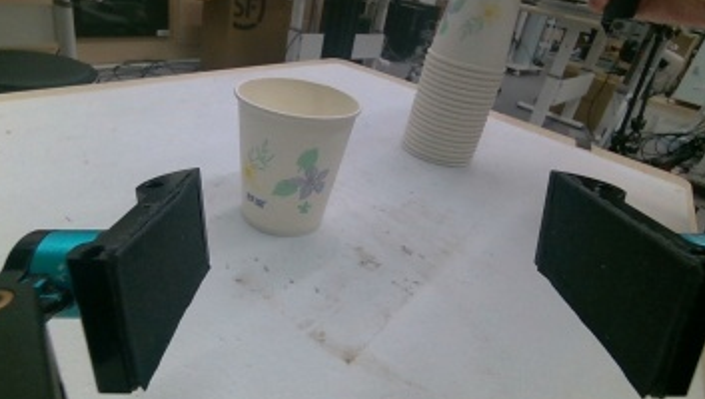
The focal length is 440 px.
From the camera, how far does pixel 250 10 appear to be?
2.428 metres

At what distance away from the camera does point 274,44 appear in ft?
8.556

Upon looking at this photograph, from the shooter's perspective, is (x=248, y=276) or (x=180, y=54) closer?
(x=248, y=276)

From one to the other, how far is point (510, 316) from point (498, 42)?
23.2 cm

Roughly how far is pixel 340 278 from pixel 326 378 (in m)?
0.066

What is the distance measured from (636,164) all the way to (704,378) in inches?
14.90

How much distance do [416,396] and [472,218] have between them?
0.574ft

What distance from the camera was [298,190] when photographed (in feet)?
0.808

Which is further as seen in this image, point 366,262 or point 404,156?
point 404,156

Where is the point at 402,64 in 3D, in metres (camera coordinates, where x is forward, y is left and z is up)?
(3.323, -0.379, 1.036)

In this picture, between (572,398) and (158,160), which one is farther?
(158,160)

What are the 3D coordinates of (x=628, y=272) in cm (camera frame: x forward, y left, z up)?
(7.7, -4.8, -1.3)

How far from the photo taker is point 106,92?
1.339ft

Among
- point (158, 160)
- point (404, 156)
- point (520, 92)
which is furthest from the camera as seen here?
point (520, 92)

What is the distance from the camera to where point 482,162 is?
442mm

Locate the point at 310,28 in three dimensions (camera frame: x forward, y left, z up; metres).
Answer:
(2.342, 0.232, 0.936)

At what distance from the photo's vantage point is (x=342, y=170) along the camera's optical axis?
0.362 meters

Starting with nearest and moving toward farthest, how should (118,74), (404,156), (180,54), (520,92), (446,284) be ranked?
(446,284) → (404,156) → (118,74) → (180,54) → (520,92)

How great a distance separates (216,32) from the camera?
2483 millimetres

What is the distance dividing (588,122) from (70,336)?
10.109ft

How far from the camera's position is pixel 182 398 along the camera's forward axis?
163 millimetres

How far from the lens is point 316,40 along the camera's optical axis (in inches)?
87.77

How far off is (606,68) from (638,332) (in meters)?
3.177
